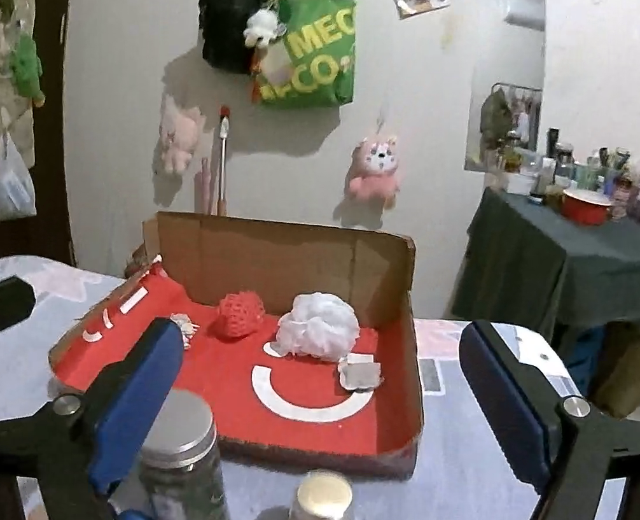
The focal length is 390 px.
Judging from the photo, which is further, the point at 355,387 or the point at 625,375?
the point at 625,375

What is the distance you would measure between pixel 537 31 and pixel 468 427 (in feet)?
4.723

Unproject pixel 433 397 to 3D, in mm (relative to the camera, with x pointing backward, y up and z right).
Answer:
(-409, -156, 126)

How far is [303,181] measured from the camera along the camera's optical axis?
1457 mm

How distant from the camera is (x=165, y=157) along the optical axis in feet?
4.527

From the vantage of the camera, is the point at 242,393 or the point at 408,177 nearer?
the point at 242,393

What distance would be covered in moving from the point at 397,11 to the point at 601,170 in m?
0.971

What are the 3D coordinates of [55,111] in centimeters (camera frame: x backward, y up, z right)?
(-138.5, 63.6, -120.0)

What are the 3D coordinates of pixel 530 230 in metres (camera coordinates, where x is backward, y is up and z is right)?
(-0.962, 0.069, 0.573)

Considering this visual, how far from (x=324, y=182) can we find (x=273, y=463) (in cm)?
123.1

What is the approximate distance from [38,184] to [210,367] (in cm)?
151.7

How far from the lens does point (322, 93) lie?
1.160 meters

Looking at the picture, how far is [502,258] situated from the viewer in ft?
3.772

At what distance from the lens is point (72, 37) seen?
1.307m

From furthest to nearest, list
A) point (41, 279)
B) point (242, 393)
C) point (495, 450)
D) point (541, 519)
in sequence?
point (41, 279) → point (242, 393) → point (495, 450) → point (541, 519)

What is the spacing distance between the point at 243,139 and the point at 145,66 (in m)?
0.535

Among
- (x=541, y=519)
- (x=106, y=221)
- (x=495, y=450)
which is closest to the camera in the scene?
(x=541, y=519)

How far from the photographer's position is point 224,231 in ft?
1.695

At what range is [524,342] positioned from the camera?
50.4 cm

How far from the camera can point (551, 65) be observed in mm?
1170

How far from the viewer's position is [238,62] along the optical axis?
1182 mm

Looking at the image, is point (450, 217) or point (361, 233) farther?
point (450, 217)

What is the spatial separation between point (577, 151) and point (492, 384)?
160.6 cm
